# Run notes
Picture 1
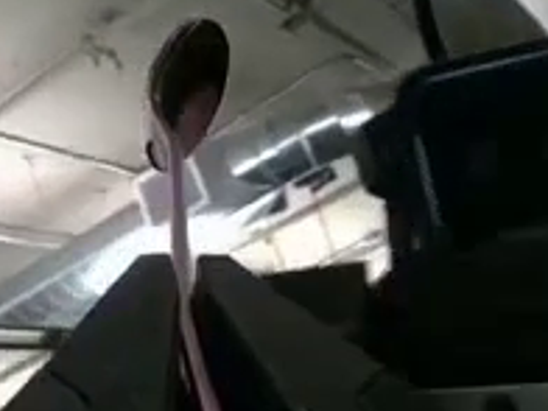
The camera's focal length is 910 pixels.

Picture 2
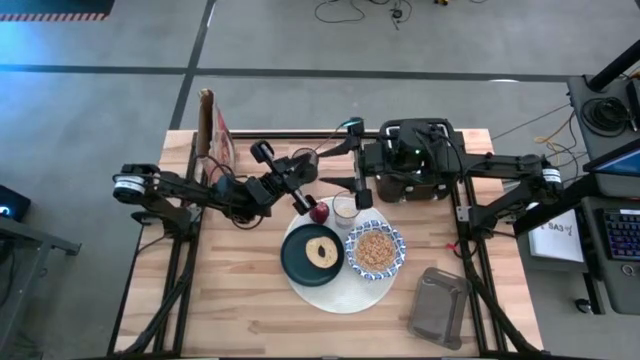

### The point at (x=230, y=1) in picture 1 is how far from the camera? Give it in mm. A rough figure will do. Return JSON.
{"result_mm": 3061}

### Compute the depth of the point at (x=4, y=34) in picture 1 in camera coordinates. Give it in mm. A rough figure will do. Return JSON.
{"result_mm": 2779}

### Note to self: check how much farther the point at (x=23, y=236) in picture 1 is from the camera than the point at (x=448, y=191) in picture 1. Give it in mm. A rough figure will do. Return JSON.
{"result_mm": 3768}

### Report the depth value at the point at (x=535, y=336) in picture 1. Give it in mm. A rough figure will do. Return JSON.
{"result_mm": 200}

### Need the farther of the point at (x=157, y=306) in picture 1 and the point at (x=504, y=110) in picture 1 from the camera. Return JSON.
{"result": "point at (x=504, y=110) in picture 1"}

